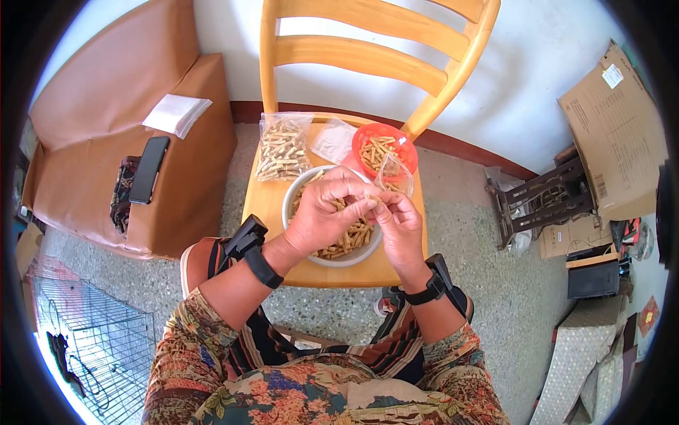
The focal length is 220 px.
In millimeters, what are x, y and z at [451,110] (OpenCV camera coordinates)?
(481, -465, 803)

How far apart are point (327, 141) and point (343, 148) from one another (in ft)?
0.137

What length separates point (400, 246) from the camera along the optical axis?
29.9 cm

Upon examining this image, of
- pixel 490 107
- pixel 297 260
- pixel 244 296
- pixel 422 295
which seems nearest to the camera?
pixel 244 296

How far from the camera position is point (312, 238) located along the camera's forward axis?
265 mm

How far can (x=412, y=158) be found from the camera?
0.502 m

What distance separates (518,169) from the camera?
1097 mm

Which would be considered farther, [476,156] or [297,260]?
[476,156]

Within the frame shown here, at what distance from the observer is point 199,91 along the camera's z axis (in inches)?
17.29

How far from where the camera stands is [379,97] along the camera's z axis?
774 millimetres

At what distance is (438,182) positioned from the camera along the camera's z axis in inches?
42.12

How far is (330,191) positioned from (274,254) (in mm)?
105

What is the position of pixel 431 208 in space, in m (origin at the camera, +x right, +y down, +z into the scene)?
(0.427, -0.029, 1.001)

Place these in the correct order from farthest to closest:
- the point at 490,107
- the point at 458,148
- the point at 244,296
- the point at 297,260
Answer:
the point at 458,148
the point at 490,107
the point at 297,260
the point at 244,296

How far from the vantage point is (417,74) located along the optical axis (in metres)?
0.368

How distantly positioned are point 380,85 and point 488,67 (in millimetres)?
438

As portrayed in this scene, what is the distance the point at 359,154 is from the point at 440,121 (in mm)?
665

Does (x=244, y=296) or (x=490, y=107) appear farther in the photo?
(x=490, y=107)

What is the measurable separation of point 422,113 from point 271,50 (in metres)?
0.379

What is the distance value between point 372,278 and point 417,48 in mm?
671

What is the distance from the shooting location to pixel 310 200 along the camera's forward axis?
261mm

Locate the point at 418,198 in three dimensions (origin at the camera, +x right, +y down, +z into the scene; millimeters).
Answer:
(191, -42, 530)

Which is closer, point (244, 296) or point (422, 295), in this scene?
point (244, 296)
